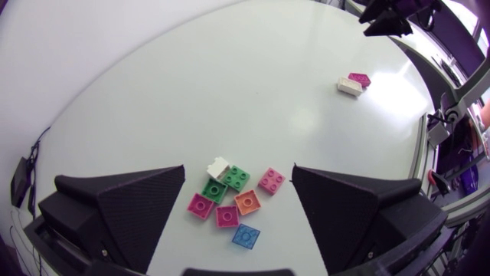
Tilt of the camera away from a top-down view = 27°
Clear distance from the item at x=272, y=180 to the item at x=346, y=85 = 26.0 cm
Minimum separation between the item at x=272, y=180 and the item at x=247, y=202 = 1.2 cm
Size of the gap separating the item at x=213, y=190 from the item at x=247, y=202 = 1.6 cm
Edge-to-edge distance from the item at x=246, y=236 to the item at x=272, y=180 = 5.9 cm
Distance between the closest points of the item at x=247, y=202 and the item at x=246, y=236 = 1.5 cm
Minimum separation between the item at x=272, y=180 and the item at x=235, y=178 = 1.7 cm
